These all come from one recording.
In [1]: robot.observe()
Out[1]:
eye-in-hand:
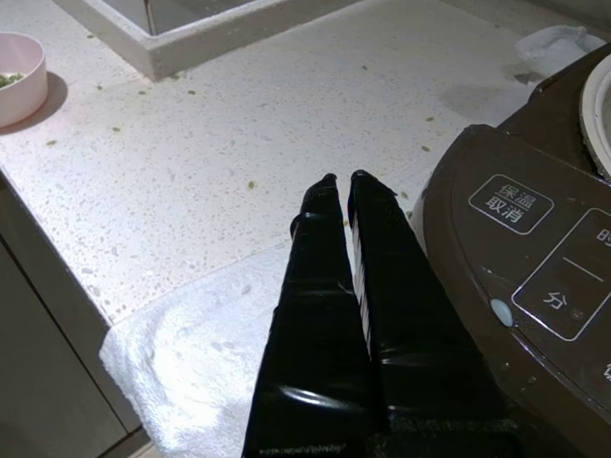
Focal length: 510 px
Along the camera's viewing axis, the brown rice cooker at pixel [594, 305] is 13.4 centimetres out.
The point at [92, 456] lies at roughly 98.4 centimetres from the camera.
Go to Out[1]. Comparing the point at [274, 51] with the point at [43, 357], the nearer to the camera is the point at [274, 51].
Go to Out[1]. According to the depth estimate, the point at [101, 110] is 51.0 centimetres from the camera.
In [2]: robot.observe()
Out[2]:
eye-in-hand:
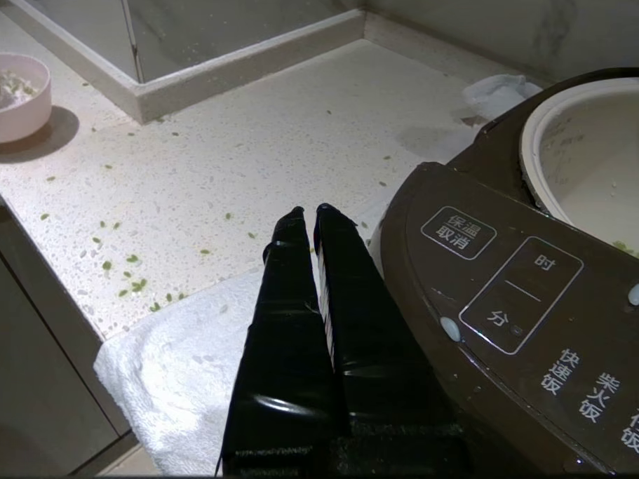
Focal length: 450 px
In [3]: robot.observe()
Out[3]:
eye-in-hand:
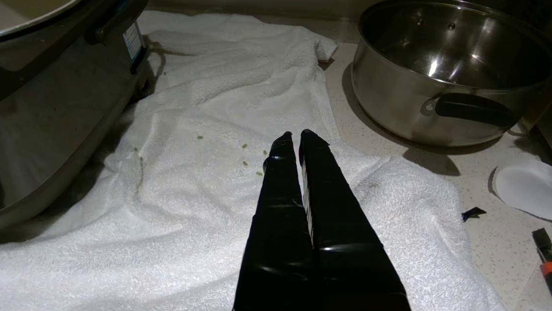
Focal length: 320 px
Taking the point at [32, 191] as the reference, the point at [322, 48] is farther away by 24.9 centimetres.
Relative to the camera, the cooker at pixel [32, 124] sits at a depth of 27.2 centimetres.
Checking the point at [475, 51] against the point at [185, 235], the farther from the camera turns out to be the point at [475, 51].
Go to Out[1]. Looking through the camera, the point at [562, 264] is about 14.3 centimetres away.
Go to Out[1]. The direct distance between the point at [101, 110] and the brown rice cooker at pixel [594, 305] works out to 48.9 centimetres.
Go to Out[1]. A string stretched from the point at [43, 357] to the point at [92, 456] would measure 36.2 centimetres.
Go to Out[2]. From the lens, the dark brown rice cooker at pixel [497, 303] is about 14.5 centimetres away.
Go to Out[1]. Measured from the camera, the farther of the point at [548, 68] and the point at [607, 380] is the point at [548, 68].
